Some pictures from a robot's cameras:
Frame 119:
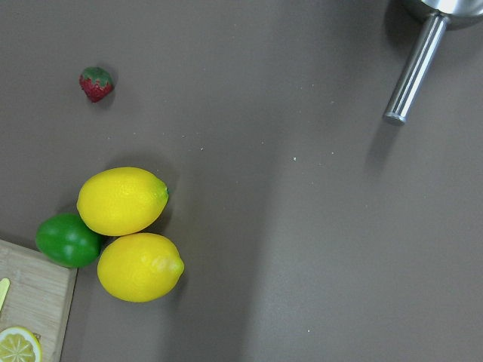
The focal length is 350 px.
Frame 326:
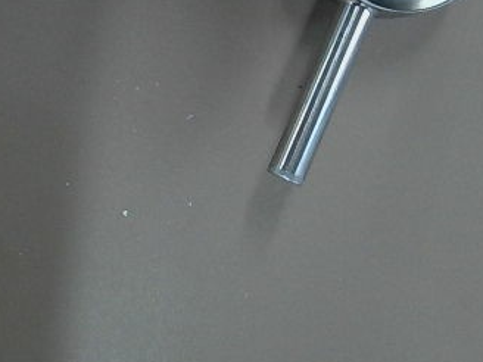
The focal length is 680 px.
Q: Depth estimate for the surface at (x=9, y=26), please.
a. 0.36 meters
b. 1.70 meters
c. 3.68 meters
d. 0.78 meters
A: a
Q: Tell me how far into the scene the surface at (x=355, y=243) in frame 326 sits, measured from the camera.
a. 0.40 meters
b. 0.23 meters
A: a
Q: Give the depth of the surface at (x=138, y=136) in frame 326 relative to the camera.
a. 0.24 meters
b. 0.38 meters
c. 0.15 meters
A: b
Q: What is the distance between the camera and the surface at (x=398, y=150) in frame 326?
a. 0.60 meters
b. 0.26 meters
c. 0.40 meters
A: c
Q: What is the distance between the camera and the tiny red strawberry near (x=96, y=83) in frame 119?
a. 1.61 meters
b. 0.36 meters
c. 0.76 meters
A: b
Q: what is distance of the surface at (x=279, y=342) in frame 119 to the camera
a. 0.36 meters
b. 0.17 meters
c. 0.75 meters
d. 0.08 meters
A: a
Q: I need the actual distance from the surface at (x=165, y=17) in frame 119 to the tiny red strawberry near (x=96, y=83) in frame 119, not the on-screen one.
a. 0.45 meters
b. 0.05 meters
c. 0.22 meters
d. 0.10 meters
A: d
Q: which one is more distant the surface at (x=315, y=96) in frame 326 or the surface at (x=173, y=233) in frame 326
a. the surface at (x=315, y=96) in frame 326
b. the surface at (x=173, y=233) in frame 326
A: b
